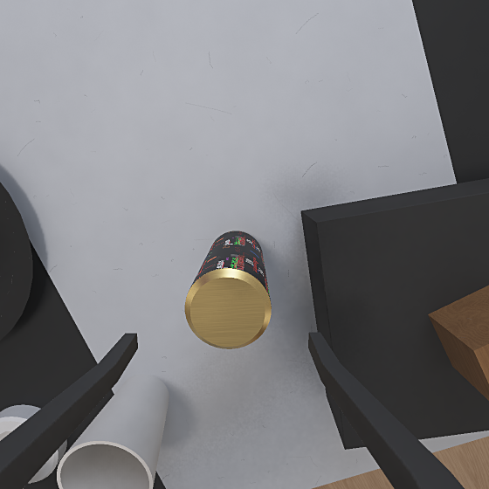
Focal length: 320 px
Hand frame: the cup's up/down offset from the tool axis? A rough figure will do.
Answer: 12 cm down
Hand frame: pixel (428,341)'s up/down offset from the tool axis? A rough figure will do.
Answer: 5 cm down
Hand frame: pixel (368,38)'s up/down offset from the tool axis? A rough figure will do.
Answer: 20 cm up
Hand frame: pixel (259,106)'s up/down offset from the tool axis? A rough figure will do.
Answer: 15 cm up
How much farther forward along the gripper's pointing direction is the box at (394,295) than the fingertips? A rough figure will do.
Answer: 9 cm
